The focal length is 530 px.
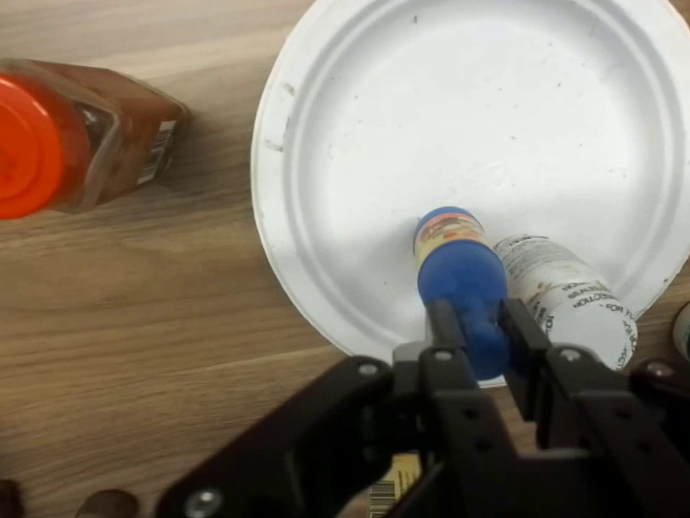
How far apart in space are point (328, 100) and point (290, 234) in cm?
6.6

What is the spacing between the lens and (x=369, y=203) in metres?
0.267

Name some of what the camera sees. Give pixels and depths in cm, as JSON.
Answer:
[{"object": "plate", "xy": [494, 108], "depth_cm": 25.1}]

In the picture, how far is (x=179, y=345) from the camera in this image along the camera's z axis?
0.974 ft

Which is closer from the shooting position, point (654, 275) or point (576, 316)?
point (576, 316)

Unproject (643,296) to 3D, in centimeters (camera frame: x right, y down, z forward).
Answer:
(15.1, 1.9, 25.7)

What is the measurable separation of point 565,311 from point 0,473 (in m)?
0.333

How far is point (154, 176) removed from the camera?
0.253m

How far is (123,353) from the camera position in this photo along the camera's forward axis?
300 mm

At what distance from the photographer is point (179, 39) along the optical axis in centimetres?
25.1

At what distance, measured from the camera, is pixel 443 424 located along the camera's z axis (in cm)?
9.3

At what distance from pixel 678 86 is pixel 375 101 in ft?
0.451

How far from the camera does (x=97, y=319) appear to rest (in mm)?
294

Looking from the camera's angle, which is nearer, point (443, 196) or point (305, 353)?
point (443, 196)

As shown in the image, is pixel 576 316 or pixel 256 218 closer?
pixel 576 316

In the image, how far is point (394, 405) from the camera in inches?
4.65

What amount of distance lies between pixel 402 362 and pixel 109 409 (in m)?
0.239

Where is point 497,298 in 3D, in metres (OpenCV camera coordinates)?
(0.052, 0.014, 0.176)
